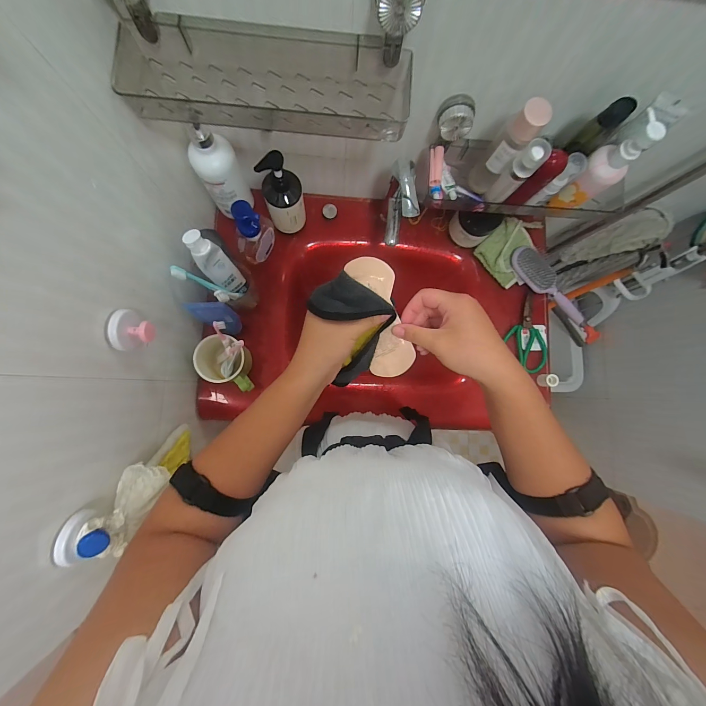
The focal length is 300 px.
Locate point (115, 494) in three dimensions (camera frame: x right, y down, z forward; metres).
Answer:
(-0.314, 0.187, 0.393)

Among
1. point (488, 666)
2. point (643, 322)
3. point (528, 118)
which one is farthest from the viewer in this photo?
point (643, 322)

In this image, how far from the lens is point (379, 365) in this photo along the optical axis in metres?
0.375

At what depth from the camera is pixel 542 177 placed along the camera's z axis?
1.541ft

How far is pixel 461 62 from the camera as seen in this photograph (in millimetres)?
403

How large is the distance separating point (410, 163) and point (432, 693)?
0.644 m

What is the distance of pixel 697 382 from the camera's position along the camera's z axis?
80.2 centimetres

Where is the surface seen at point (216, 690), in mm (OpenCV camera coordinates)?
(-67, 165, 146)

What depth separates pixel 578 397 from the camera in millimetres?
1148

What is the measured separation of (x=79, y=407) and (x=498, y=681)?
1.450ft

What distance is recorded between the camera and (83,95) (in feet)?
1.055

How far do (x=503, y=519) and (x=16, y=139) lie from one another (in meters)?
0.514

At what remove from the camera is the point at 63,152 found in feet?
0.999

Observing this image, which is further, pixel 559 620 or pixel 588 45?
pixel 588 45

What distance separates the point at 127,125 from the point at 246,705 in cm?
58.4

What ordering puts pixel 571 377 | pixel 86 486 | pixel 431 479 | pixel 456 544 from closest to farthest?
pixel 456 544 < pixel 431 479 < pixel 86 486 < pixel 571 377

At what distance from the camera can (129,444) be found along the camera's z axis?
432 millimetres

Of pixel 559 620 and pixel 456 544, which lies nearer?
pixel 559 620

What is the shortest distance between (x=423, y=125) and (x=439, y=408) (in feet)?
1.770

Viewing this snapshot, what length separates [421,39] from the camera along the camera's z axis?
0.389 metres

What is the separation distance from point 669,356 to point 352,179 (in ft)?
3.406

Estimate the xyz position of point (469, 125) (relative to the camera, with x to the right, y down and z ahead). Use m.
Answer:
(0.185, -0.362, 0.473)

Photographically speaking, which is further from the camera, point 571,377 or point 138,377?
point 571,377
